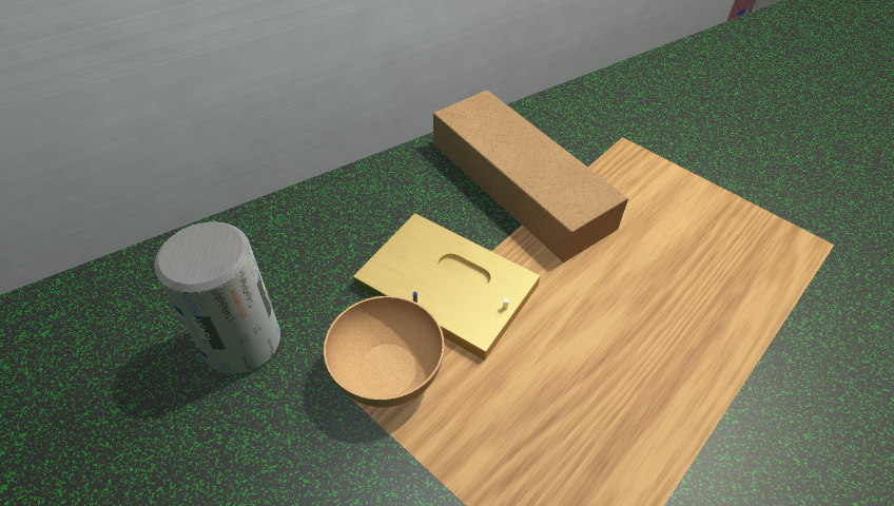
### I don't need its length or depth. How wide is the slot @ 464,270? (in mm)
25

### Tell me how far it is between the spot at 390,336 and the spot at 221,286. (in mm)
155

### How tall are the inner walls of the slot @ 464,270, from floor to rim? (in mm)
6

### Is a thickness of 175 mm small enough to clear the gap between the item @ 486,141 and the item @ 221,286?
Yep.

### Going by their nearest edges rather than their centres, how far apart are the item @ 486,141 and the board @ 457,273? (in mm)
38

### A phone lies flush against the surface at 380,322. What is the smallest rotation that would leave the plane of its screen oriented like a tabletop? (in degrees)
55

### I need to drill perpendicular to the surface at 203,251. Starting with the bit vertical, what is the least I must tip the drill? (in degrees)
0

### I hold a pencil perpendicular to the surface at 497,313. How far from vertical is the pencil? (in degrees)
1

